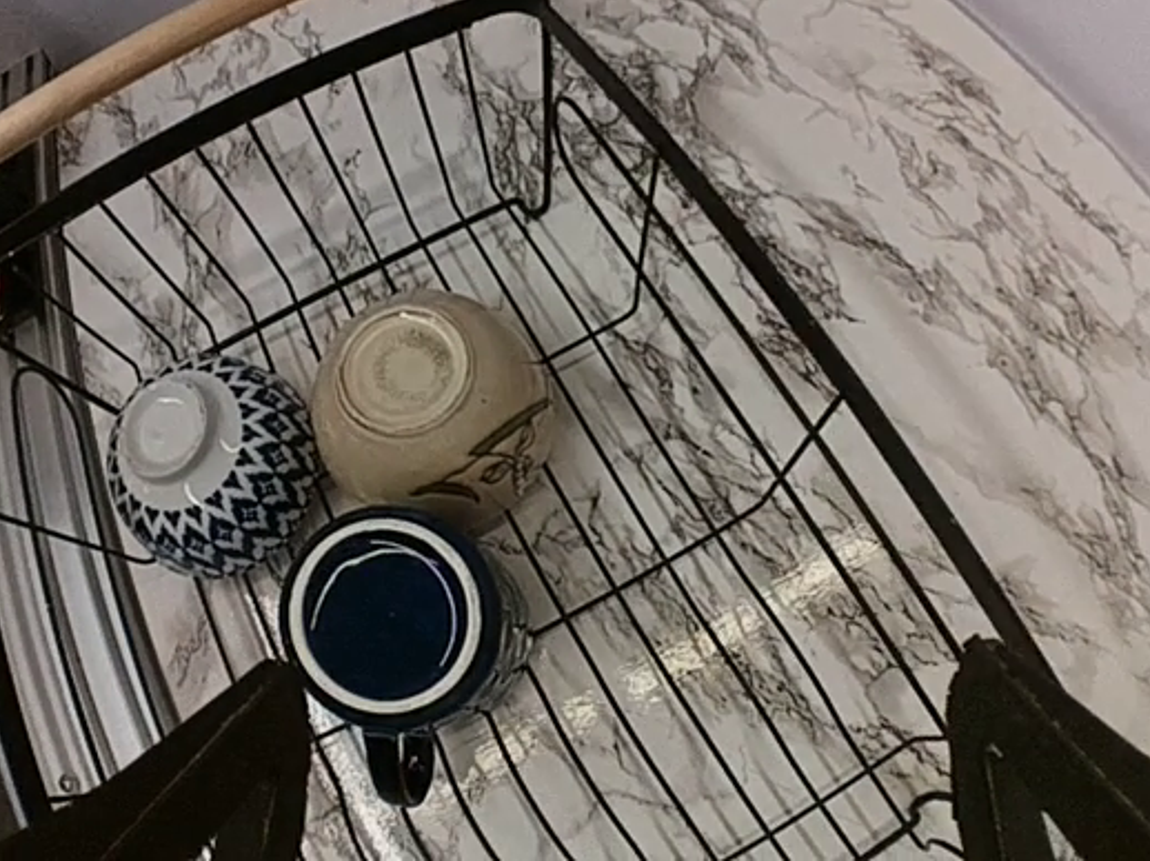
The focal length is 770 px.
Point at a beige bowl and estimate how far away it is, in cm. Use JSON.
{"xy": [429, 404], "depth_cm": 30.1}
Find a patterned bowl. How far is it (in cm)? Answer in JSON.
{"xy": [214, 462], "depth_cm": 30.0}
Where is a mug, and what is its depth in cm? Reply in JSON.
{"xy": [405, 633], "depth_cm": 24.0}
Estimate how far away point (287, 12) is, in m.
0.55
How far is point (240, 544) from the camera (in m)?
0.31
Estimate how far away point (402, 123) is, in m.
0.49
